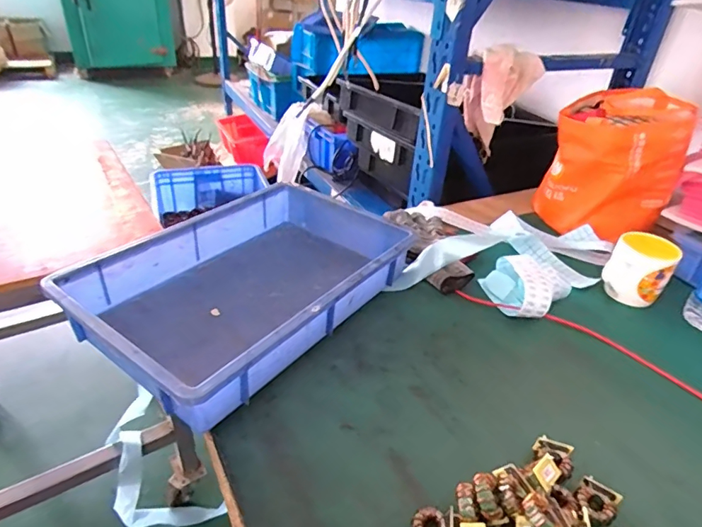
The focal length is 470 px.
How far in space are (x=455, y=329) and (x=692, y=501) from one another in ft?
1.01

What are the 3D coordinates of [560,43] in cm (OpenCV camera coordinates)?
(78.6, -82.6, 176.8)

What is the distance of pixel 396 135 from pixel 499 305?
22.44 inches

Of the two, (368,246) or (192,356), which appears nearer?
(192,356)

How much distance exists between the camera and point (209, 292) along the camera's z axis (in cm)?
66.9

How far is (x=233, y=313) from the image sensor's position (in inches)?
25.58

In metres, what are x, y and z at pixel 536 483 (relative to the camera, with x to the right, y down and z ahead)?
(0.174, 0.206, 0.441)

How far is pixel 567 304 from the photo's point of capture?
2.299 feet

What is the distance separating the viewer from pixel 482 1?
79.7 centimetres

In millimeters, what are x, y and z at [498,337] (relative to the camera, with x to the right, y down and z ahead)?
(205, 103, 653)

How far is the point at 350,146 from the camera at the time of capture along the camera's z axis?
1.41 m

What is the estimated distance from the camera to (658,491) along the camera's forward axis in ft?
1.54

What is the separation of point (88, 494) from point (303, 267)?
78.9 cm

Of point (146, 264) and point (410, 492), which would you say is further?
point (146, 264)

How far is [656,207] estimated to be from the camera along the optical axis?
0.83 meters

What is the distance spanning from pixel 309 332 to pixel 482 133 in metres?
0.70

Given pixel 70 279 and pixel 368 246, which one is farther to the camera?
pixel 368 246

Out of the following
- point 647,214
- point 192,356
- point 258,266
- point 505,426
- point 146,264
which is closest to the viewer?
point 505,426

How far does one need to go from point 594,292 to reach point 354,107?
759 millimetres

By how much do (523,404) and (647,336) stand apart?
0.893 feet

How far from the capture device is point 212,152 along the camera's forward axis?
2.15m

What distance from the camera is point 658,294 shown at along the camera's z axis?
2.301ft

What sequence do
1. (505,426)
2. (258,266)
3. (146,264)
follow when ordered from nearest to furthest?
(505,426)
(146,264)
(258,266)
